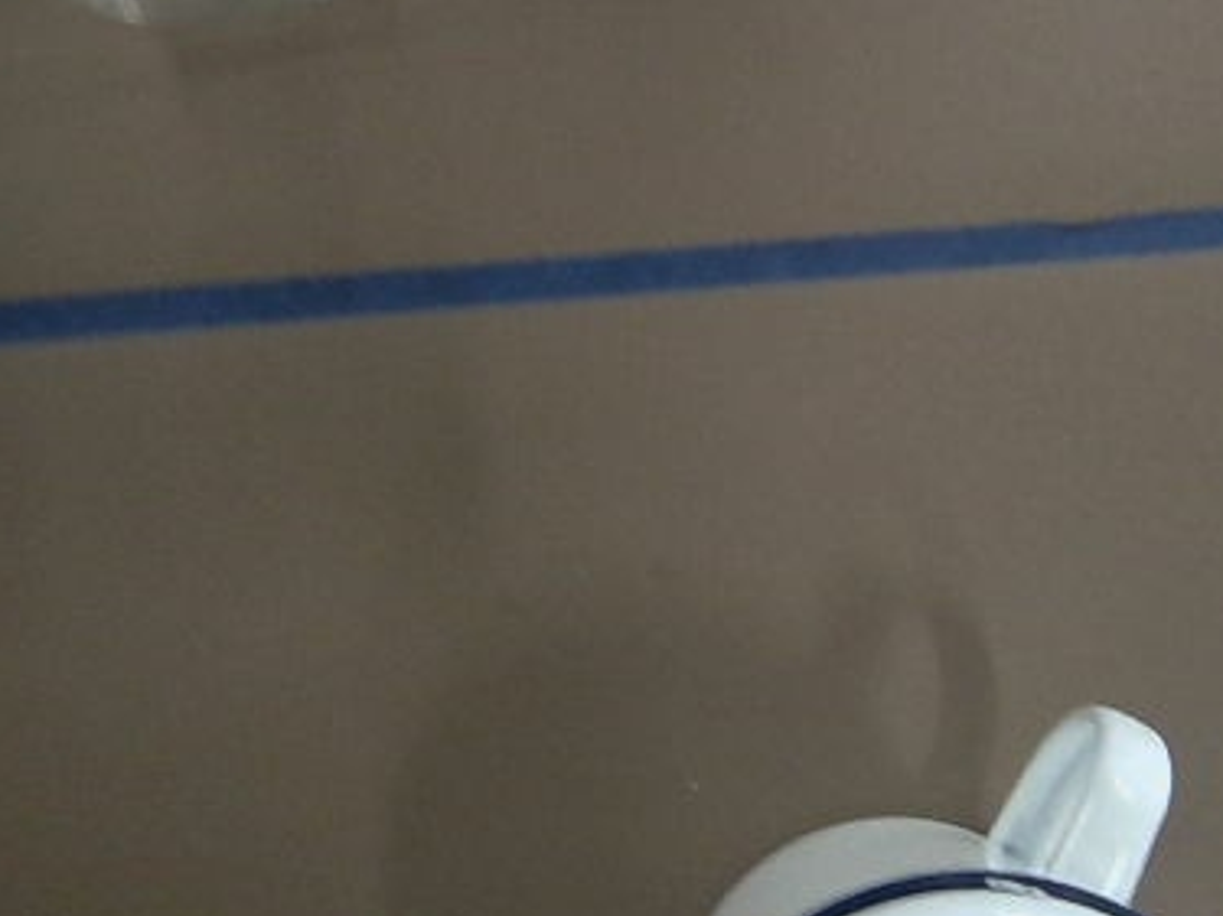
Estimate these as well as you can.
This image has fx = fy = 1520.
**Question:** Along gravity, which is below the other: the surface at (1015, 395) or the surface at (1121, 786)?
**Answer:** surface at (1015, 395)

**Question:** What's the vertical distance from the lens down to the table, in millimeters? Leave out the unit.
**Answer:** 337

